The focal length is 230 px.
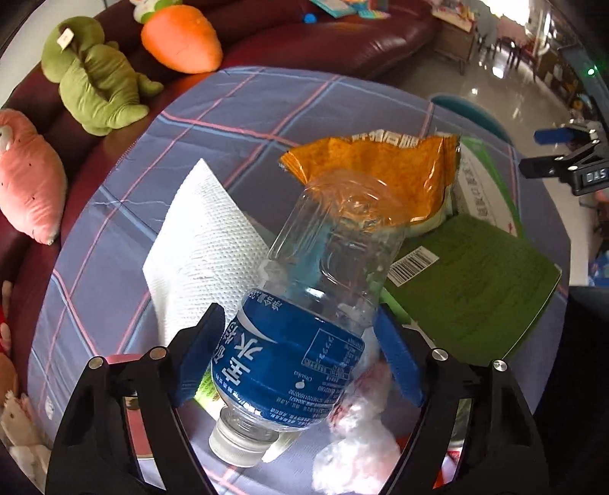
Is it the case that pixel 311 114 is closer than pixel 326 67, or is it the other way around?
pixel 311 114

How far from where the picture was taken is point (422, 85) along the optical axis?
1079 millimetres

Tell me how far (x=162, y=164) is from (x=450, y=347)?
361mm

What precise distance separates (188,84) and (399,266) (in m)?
0.731

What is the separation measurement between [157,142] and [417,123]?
392 mm

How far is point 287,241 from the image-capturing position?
11.0 cm

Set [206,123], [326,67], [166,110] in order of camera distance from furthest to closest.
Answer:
[326,67] → [166,110] → [206,123]

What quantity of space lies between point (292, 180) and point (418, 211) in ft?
0.456

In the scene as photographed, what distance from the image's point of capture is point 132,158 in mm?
295

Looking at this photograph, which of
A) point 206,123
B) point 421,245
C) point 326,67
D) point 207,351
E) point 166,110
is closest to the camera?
point 207,351

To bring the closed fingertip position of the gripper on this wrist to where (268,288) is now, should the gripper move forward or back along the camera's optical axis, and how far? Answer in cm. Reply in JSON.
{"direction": "back", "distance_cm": 3.1}

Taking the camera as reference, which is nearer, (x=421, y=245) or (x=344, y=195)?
(x=344, y=195)

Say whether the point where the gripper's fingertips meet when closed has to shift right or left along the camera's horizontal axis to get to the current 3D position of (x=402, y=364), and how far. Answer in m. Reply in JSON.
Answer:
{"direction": "right", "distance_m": 0.041}

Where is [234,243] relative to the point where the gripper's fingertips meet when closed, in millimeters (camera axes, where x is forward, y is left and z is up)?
(13, 40, 37)

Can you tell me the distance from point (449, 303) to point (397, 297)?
0.096 feet

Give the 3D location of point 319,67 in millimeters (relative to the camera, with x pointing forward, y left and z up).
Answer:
(492, -57, 483)

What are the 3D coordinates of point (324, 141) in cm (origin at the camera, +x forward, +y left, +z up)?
(14.2, -1.7, 7.0)

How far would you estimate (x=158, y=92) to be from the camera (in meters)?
0.495

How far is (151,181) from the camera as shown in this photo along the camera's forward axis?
0.264 meters

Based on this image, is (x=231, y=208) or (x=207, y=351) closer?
(x=207, y=351)

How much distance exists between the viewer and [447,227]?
0.140 meters

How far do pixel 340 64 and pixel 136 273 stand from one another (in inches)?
27.12

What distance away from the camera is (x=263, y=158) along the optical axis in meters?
0.250

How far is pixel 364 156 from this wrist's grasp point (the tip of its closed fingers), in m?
0.103

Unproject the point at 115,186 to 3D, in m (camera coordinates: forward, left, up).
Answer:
(0.276, 0.287, 0.097)

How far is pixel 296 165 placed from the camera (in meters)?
0.145

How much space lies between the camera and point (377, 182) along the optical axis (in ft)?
0.395
